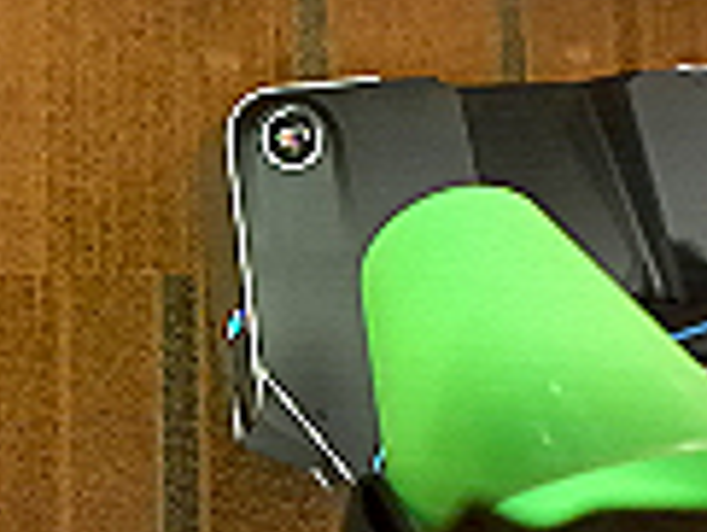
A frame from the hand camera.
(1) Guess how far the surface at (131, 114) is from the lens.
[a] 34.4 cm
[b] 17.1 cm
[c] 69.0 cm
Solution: [c]
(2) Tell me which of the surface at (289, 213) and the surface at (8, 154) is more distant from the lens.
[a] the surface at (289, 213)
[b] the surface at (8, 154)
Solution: [b]
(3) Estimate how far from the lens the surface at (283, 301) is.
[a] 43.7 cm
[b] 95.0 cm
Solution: [a]
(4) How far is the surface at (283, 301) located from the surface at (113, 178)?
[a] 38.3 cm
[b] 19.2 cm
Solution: [a]
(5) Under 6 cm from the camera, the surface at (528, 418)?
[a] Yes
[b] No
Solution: [b]
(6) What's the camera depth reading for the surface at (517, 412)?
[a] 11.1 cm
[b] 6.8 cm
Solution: [a]
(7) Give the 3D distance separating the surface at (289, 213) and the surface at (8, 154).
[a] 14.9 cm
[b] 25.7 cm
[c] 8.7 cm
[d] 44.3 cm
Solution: [d]
